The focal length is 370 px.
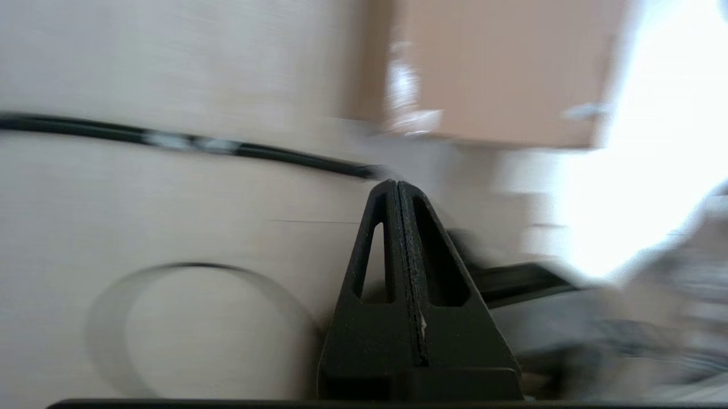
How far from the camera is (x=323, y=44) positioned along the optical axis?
51.3 centimetres

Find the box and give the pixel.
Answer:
[501, 69]

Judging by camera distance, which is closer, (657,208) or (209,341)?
(209,341)

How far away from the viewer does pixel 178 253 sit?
56.0 centimetres

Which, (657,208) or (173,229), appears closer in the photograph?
(173,229)

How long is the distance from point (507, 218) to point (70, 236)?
0.730 m

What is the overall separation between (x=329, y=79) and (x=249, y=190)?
20.2 centimetres

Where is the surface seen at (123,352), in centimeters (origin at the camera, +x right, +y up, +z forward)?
(-38.6, -22.9, 58.7)

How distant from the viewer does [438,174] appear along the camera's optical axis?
0.651 meters

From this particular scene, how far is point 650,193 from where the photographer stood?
850 millimetres

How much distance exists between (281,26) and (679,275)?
1166 mm

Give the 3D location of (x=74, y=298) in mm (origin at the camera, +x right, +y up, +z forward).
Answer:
(-425, -131, 537)

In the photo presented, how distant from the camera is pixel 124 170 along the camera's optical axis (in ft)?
1.631

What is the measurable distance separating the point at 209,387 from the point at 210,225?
1.022ft

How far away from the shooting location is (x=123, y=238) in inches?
20.77

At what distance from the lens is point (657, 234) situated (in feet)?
3.005

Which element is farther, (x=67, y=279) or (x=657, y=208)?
(x=657, y=208)

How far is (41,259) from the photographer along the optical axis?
50.6 centimetres
